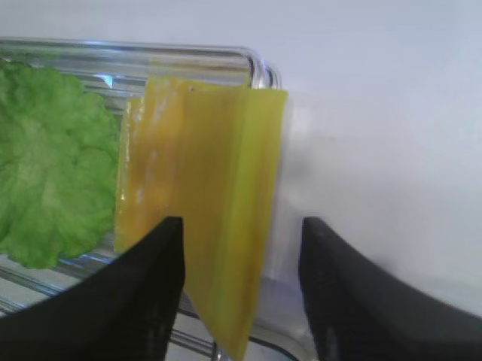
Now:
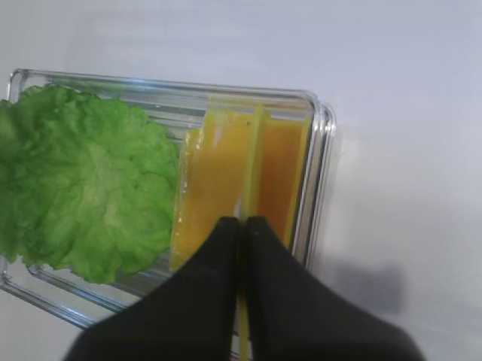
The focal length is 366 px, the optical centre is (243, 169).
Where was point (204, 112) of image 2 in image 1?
[145, 79]
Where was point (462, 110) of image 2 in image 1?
[412, 73]
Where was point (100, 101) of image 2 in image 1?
[32, 70]
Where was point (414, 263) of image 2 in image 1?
[365, 233]
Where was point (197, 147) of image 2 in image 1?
[139, 117]
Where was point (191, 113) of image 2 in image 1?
[134, 83]
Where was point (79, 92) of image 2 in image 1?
[9, 61]
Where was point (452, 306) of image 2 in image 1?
[402, 274]
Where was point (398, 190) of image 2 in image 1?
[349, 159]
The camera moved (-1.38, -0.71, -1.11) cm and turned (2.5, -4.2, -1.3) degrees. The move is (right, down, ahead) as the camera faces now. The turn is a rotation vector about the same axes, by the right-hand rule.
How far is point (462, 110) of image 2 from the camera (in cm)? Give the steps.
In image 1: (412, 73)
Lens distortion: small
Without the rotation = (412, 73) rotated by (-2.5, 4.2, 1.3) degrees = (446, 91)
Shift in y = 91 − 110 = -19 px
Pixels from centre = 91 − 169 = -78 px
Depth = (focal length × move down − pixels from centre × move ahead) ÷ shift = (366 × (-0.71) − (-78) × (-1.11)) ÷ (-19) = (-259.86 − 86.58) ÷ (-19) = -346.44 ÷ (-19) = 18.2 cm
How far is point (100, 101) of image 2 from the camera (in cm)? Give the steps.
In image 1: (32, 70)
Lens distortion: small
Without the rotation = (32, 70) rotated by (-2.5, 4.2, 1.3) degrees = (70, 86)
Shift in x = 70 − 100 = -30 px
Pixels from centre = 70 − 243 = -173 px
Depth = (focal length × move right − pixels from centre × move ahead) ÷ shift = (366 × (-1.38) − (-173) × (-1.11)) ÷ (-30) = (-505.08 − 192.03) ÷ (-30) = -697.11 ÷ (-30) = 23.2 cm
